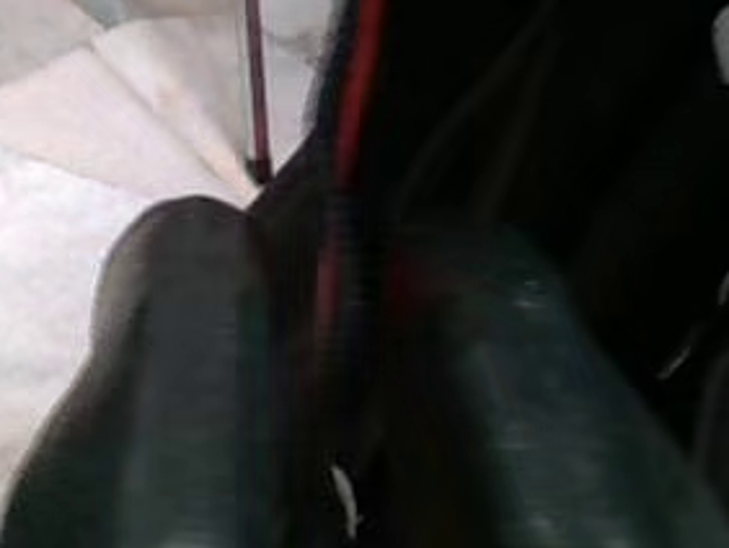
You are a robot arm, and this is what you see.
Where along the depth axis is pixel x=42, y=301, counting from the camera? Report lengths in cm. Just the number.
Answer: 94.5
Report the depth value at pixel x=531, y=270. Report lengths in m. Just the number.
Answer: 0.079
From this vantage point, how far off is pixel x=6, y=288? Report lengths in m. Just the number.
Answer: 0.940
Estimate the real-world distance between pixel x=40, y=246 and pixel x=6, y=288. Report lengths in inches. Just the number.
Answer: 2.4
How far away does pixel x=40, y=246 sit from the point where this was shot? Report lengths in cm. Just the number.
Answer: 98.3
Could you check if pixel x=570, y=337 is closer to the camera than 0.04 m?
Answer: no
